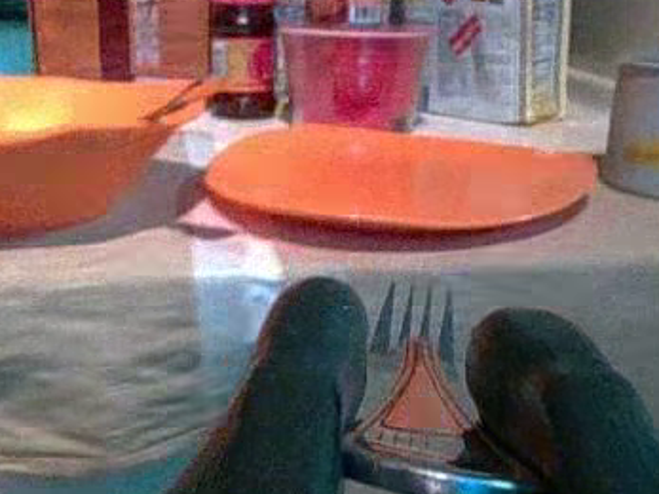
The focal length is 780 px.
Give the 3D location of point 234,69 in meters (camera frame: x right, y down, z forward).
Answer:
(-0.079, -0.149, 0.661)

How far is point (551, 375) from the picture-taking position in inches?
3.16

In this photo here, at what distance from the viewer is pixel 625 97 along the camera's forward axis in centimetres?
45.3

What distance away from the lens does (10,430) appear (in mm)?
336

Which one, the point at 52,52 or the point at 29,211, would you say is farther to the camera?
the point at 52,52

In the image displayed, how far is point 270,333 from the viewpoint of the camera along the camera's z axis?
0.296ft

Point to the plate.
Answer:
[397,175]

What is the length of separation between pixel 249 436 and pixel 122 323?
26.6 cm

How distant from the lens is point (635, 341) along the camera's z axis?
0.365 metres

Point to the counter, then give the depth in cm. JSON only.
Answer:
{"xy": [27, 333], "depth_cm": 31.9}

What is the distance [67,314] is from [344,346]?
25.6 centimetres

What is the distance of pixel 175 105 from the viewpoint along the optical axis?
40.2 centimetres

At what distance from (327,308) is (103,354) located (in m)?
0.251

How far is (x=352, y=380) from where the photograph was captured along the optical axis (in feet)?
0.286

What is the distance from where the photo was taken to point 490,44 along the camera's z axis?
25.70 inches

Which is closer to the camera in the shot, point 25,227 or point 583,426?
point 583,426

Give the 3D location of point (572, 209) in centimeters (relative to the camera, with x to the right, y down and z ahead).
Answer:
(13.3, -2.0, 41.7)

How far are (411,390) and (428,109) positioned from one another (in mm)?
637

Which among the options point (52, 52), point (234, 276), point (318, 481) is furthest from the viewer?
point (52, 52)

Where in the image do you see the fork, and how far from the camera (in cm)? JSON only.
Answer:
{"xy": [413, 398], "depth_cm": 10.3}
